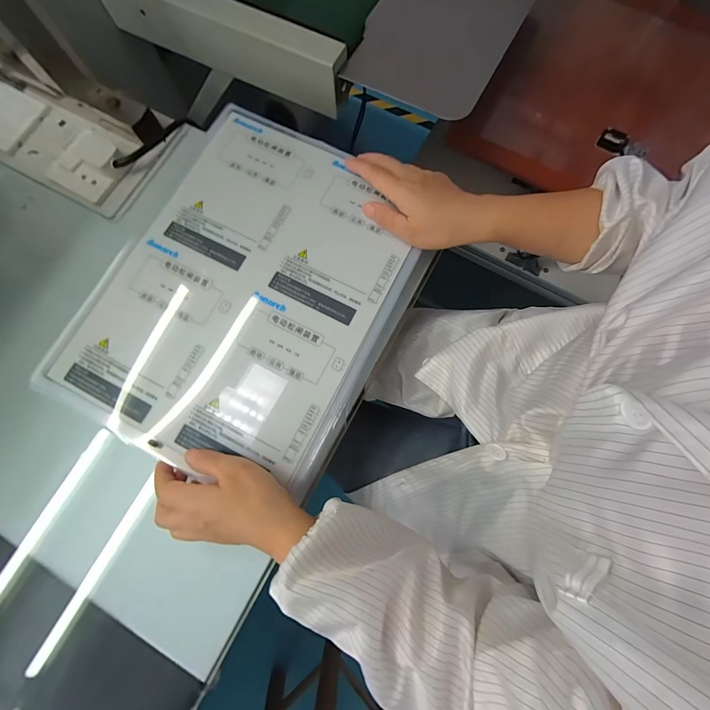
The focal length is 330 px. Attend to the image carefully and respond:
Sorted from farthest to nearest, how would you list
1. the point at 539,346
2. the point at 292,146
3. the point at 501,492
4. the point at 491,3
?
the point at 491,3
the point at 292,146
the point at 539,346
the point at 501,492

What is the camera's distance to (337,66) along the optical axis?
0.43 metres

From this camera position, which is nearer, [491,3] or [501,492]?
[501,492]

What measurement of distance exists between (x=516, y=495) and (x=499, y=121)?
996 millimetres

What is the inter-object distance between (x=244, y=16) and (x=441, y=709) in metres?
0.76

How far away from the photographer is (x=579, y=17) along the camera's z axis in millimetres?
707

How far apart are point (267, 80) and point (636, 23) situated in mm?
791

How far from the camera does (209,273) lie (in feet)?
1.17

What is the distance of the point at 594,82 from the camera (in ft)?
2.54

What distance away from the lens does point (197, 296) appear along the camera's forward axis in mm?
354

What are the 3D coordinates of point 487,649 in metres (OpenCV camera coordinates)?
(0.086, 0.192, 0.214)

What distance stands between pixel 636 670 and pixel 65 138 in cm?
75.1

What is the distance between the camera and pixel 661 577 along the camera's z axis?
14.7cm

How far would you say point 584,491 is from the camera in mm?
198

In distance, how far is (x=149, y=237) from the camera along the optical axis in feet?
1.21

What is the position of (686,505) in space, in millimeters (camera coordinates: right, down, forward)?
(152, 69, 151)

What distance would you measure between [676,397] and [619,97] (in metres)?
0.99

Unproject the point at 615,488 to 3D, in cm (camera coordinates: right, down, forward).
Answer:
(14.4, 7.4, 18.3)

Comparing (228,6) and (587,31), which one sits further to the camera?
(587,31)

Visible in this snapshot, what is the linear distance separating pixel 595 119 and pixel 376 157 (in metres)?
0.82

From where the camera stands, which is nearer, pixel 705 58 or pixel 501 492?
pixel 501 492

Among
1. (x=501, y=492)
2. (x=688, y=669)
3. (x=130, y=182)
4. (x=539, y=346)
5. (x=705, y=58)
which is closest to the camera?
(x=688, y=669)

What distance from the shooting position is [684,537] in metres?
0.15
